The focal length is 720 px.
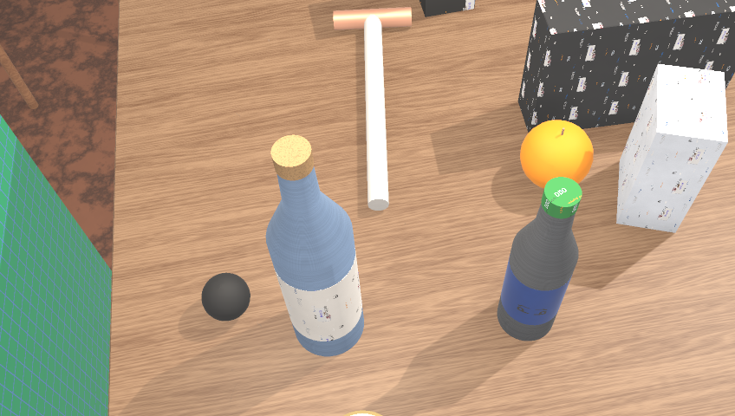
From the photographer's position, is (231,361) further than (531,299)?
Yes

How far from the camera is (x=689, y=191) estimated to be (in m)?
0.76

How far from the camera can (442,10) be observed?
1.04m

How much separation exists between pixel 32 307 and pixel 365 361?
2.689 feet

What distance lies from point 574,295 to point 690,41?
12.34 inches

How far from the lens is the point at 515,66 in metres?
0.98

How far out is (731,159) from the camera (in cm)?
87.6

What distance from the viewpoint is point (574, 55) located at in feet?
2.62

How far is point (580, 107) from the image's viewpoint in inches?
34.50

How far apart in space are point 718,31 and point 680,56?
0.151 feet

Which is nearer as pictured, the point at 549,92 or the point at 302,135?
the point at 549,92

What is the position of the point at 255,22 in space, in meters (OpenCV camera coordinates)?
(-0.164, -0.272, 1.054)

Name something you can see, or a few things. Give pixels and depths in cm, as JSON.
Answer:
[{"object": "box", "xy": [672, 146], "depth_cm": 70.8}, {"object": "bottle", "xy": [541, 264], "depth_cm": 63.6}, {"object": "ball", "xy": [225, 296], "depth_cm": 75.0}, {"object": "hammer", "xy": [374, 90], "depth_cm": 93.2}]

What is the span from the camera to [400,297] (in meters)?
0.79

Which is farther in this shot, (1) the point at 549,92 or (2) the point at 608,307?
(1) the point at 549,92

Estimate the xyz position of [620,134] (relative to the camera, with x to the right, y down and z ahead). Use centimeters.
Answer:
(31.7, -9.2, 90.5)

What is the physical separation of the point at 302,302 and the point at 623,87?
1.550 ft

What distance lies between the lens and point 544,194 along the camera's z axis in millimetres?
583
